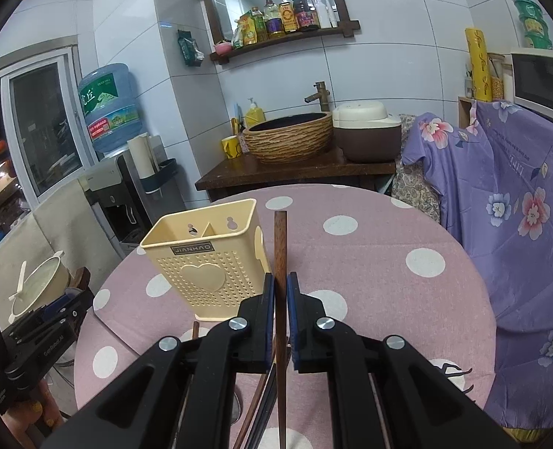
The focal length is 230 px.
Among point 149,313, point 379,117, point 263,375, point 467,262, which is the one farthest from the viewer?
point 379,117

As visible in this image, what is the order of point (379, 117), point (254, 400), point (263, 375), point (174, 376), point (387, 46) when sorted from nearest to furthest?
point (174, 376) < point (254, 400) < point (263, 375) < point (379, 117) < point (387, 46)

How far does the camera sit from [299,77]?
0.956 m

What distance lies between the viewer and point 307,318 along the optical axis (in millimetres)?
80

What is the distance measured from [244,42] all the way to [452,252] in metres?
1.161

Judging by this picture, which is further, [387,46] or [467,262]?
[387,46]

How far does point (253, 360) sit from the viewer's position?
0.062m

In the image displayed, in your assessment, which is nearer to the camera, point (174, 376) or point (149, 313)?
point (174, 376)

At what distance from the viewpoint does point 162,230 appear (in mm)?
279

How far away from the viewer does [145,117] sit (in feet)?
2.793

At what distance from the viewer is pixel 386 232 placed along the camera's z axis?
392 mm

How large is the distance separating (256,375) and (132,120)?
101.1 cm

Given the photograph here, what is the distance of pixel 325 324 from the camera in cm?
7.3

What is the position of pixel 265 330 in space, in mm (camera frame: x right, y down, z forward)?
(-4, 38, 74)

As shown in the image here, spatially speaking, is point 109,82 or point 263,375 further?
point 109,82

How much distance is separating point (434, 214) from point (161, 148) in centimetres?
115.5

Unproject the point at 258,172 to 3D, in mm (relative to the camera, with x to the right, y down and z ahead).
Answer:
(-65, -194, 825)

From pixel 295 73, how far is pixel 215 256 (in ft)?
3.533

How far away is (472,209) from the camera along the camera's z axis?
1.727 feet

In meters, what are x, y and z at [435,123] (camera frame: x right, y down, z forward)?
(0.536, -0.342, 0.570)

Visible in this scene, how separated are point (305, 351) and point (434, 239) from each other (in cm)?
38.8

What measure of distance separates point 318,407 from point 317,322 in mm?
194

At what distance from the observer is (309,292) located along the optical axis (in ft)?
1.060
